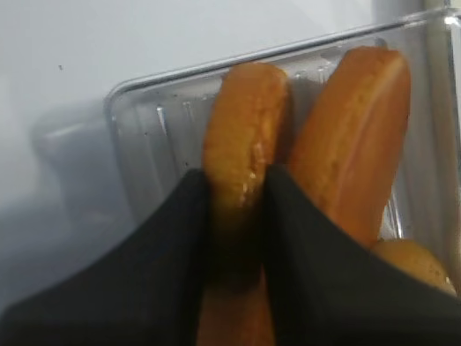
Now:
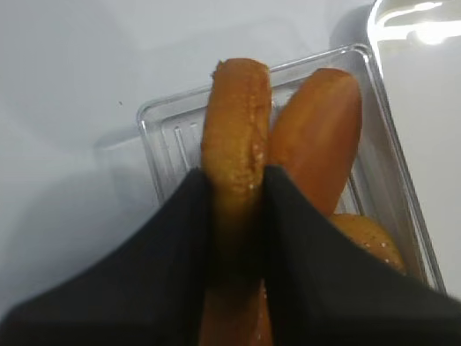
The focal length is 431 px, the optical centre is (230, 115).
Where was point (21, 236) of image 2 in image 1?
out of view
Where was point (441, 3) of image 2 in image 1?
out of view
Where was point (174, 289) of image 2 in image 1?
on the gripper
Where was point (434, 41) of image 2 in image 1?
out of view
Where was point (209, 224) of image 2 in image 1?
on the gripper
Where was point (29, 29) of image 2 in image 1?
out of view
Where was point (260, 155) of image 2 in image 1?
moved
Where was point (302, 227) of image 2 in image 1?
on the gripper
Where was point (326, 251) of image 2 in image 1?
on the gripper
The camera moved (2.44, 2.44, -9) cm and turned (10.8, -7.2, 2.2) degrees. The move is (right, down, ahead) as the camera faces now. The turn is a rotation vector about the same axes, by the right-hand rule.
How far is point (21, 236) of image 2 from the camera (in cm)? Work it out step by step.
In image 1: out of view, so can't triangulate
Depth by eye ≈ 27.4 cm
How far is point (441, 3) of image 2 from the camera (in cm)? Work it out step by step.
In image 1: out of view, so can't triangulate
Depth by eye ≈ 28.9 cm
